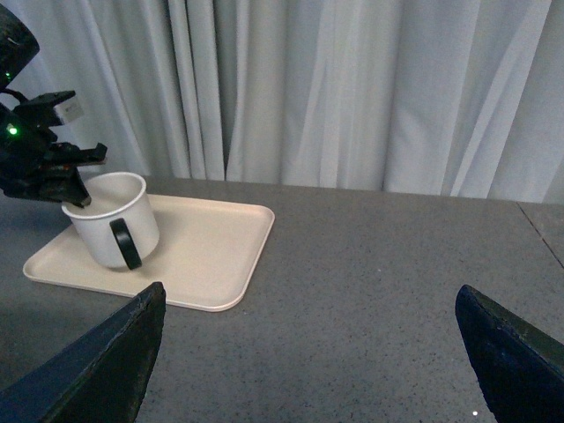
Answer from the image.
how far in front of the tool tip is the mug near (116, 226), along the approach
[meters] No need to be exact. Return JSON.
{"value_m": 0.26}

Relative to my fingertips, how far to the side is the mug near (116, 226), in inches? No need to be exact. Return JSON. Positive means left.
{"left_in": 8}

